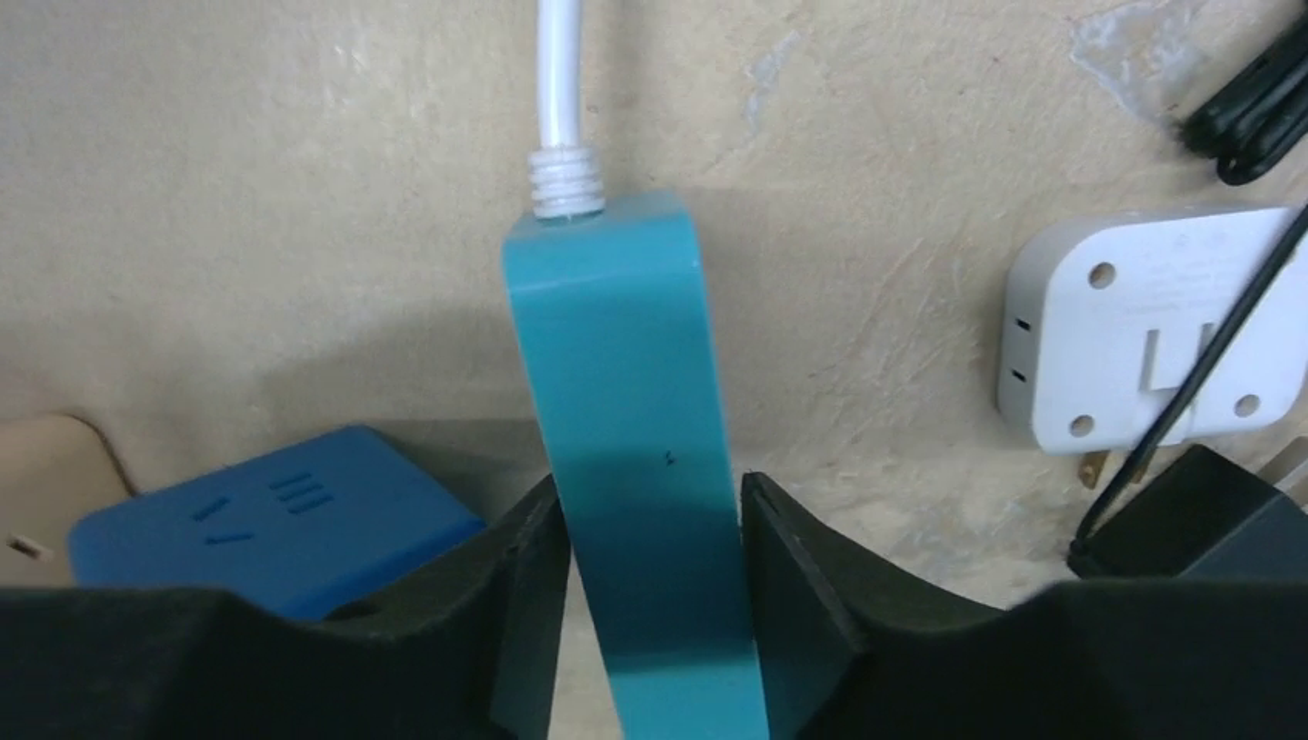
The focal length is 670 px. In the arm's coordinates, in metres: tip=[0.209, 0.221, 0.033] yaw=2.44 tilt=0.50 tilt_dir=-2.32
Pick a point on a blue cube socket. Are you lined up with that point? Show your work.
Blue cube socket: pixel (301, 528)
Spot straight below the gripper: (657, 497)
Offset right in the picture: about -0.065 m
Offset up in the picture: about 0.008 m (measured parallel to the ground, though from here the point appears below the landing spot)
Picture right, in the arm's axes = (cos(yaw), sin(yaw)) = (cos(2.44), sin(2.44)) = (-0.764, 0.645)
Picture up, in the arm's axes = (-sin(yaw), cos(yaw)) = (-0.645, -0.764)
Move = offset right * picture right + offset up * picture up = -0.065 * (-0.764, 0.645) + 0.008 * (-0.645, -0.764) = (0.045, -0.048) m
Target = tip + move = (0.209, 0.221) + (0.045, -0.048) = (0.254, 0.173) m
Length of the move = sqrt(0.045^2 + (-0.048)^2) = 0.066 m
Lined up (within 0.02 m)? 0.066 >= 0.02, so no
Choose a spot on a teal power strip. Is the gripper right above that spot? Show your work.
Teal power strip: pixel (602, 270)
Spot straight below the gripper: (657, 497)
Offset right in the picture: about -0.009 m
Offset up in the picture: about 0.054 m
Picture right, in the arm's axes = (cos(yaw), sin(yaw)) = (cos(2.44), sin(2.44)) = (-0.764, 0.645)
Picture up, in the arm's axes = (-sin(yaw), cos(yaw)) = (-0.645, -0.764)
Move = offset right * picture right + offset up * picture up = -0.009 * (-0.764, 0.645) + 0.054 * (-0.645, -0.764) = (-0.028, -0.047) m
Target = tip + move = (0.209, 0.221) + (-0.028, -0.047) = (0.181, 0.174) m
Length of the move = sqrt((-0.028)^2 + (-0.047)^2) = 0.055 m
Lined up (within 0.02 m)? 0.055 >= 0.02, so no
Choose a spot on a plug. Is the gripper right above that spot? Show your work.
Plug: pixel (60, 481)
Spot straight below the gripper: (657, 497)
Offset right in the picture: about -0.134 m
Offset up in the picture: about 0.003 m
Picture right, in the arm's axes = (cos(yaw), sin(yaw)) = (cos(2.44), sin(2.44)) = (-0.764, 0.645)
Picture up, in the arm's axes = (-sin(yaw), cos(yaw)) = (-0.645, -0.764)
Move = offset right * picture right + offset up * picture up = -0.134 * (-0.764, 0.645) + 0.003 * (-0.645, -0.764) = (0.100, -0.089) m
Target = tip + move = (0.209, 0.221) + (0.100, -0.089) = (0.309, 0.132) m
Length of the move = sqrt(0.100^2 + (-0.089)^2) = 0.134 m
Lined up (within 0.02 m)? 0.134 >= 0.02, so no
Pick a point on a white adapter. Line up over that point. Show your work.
White adapter: pixel (1128, 281)
Spot straight below the gripper: (657, 497)
Offset right in the picture: about 0.103 m
Offset up in the picture: about 0.046 m
Picture right, in the arm's axes = (cos(yaw), sin(yaw)) = (cos(2.44), sin(2.44)) = (-0.764, 0.645)
Picture up, in the arm's axes = (-sin(yaw), cos(yaw)) = (-0.645, -0.764)
Move = offset right * picture right + offset up * picture up = 0.103 * (-0.764, 0.645) + 0.046 * (-0.645, -0.764) = (-0.108, 0.031) m
Target = tip + move = (0.209, 0.221) + (-0.108, 0.031) = (0.101, 0.252) m
Length of the move = sqrt((-0.108)^2 + 0.031^2) = 0.112 m
Lined up to begin with (within 0.02 m)? 0.112 >= 0.02, so no
